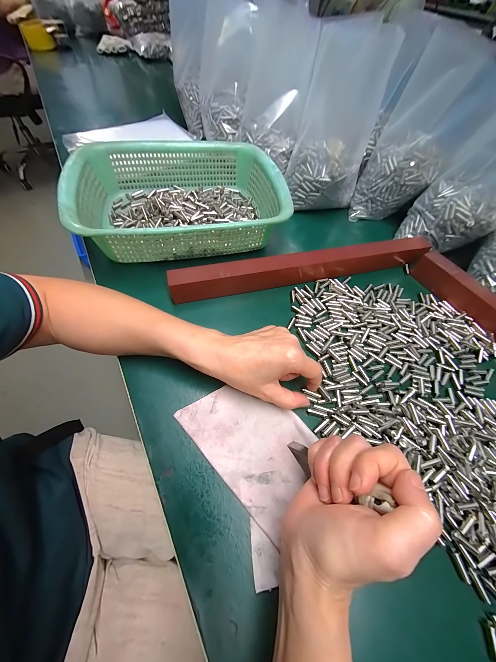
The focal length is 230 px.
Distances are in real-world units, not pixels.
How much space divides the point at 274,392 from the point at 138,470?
0.876ft

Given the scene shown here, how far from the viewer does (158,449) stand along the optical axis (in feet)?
0.712

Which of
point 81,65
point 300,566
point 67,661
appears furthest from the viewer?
point 81,65

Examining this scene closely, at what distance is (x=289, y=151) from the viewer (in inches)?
17.01

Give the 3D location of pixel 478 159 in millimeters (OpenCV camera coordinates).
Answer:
(334, -249, 331)

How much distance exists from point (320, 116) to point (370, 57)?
8.5cm

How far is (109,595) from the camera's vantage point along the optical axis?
296 mm

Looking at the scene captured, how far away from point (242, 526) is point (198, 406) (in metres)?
0.108

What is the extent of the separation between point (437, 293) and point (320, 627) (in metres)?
0.397

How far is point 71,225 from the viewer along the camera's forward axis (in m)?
0.253

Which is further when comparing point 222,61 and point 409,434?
point 222,61

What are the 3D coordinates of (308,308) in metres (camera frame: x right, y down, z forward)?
(0.083, -0.032, 0.316)

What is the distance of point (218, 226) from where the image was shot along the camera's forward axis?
28.6cm

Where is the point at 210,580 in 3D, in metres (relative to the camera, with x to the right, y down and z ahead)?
(-0.028, 0.189, 0.173)

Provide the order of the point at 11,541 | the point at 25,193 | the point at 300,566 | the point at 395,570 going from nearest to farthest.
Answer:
the point at 395,570 → the point at 300,566 → the point at 11,541 → the point at 25,193

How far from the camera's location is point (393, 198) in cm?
40.5

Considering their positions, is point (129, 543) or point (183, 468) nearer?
point (183, 468)

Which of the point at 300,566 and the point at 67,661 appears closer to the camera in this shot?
the point at 300,566

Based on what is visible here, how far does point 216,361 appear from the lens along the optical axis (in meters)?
0.216

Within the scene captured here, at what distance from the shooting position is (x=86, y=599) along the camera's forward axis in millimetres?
272

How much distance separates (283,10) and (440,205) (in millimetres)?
357

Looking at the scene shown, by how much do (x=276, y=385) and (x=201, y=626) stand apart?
0.177m

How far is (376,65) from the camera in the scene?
318 mm
